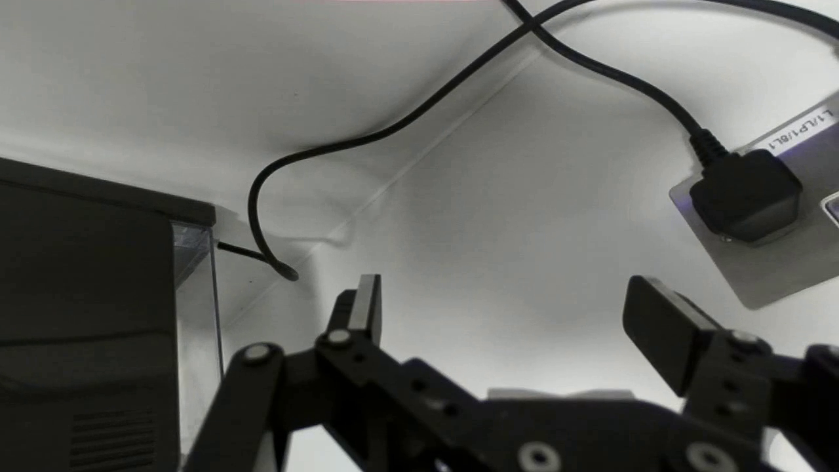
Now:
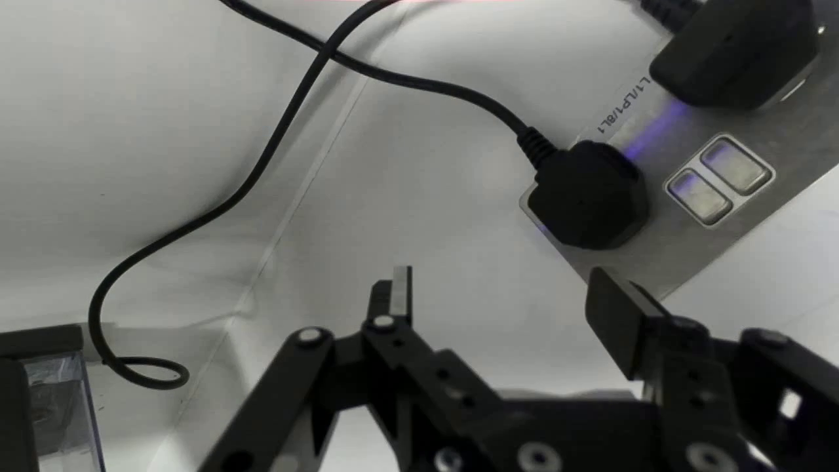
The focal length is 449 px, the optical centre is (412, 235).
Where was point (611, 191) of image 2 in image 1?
[780, 194]
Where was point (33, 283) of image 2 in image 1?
[204, 156]
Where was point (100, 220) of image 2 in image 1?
[280, 117]
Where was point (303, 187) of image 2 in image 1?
[436, 140]
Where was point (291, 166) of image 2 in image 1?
[438, 118]
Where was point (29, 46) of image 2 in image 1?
out of view
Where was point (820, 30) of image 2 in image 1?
out of view
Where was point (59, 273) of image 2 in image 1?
[227, 153]
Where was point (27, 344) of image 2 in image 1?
[175, 208]
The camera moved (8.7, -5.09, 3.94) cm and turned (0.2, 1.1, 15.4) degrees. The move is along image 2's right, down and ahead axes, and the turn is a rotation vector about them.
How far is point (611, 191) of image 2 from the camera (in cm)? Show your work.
In image 1: (780, 194)
Lens distortion: small
With the camera's turn undone = (780, 194) rotated by (-0.2, -1.1, -15.4) degrees = (742, 103)
Shift in x = 742 - 611 = 131 px
Pixels from centre = 742 - 412 = 330 px
Depth = (focal length · move right - pixels from centre · move ahead) / shift = (449 · 8.7 - 330 · 3.94) / 131 = (3906.3 - 1300.2) / 131 = 2606.1 / 131 = 19.9 cm
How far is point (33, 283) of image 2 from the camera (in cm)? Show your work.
In image 1: (204, 156)
Lens distortion: small
With the camera's turn undone = (204, 156) rotated by (-0.2, -1.1, -15.4) degrees = (180, 217)
Shift in x = 180 - 33 = 147 px
Pixels from centre = 180 - 412 = -232 px
Depth = (focal length · move right - pixels from centre · move ahead) / shift = (449 · 8.7 - (-232) · 3.94) / 147 = (3906.3 - (-914.08)) / 147 = 4820.38 / 147 = 32.8 cm
